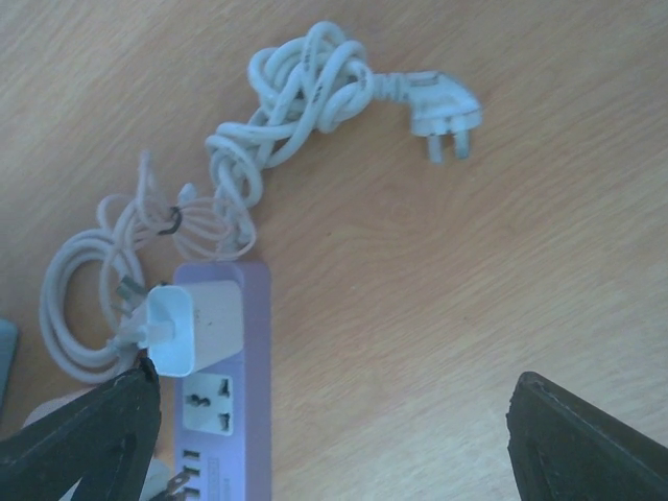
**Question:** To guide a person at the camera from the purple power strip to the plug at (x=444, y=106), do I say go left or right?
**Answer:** Right

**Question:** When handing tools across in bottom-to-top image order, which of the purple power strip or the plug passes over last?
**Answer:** The plug

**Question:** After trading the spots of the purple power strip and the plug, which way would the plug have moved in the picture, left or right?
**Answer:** Left

